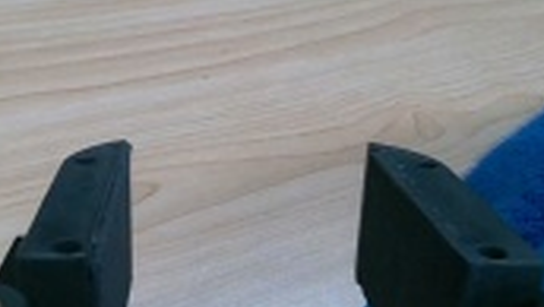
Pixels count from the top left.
### The point at (226, 121) — depth? [millimetres]
239

### camera to the point at (194, 292) distance pls
[millimetres]
189

### What depth would a depth sensor at the camera report for the point at (232, 112)? [millimetres]
243

### How far from the point at (39, 128) is the point at (232, 112)? [millimetres]
67

### What depth does the camera see the point at (118, 87) at? [millimetres]
241

